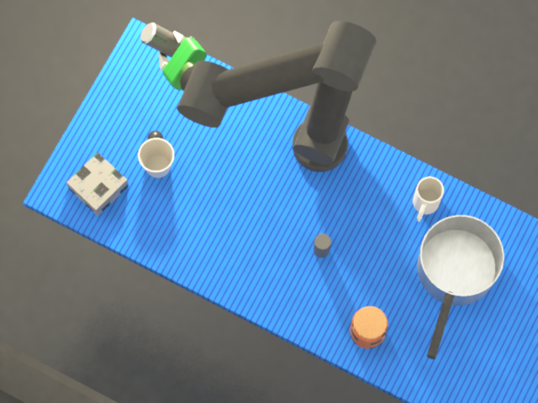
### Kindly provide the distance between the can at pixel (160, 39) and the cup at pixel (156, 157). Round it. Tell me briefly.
Somewhere around 0.4 metres.

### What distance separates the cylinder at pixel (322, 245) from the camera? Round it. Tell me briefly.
Depth: 4.2 metres.

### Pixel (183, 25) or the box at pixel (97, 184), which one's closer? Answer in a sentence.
The box at pixel (97, 184) is nearer.

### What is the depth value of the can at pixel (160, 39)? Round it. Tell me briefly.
4.0 metres from the camera.

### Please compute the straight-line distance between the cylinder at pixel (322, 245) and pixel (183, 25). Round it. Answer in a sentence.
They're about 1.3 metres apart.

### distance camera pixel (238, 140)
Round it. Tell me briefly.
4.3 metres.

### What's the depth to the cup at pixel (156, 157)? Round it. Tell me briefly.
4.3 metres from the camera.

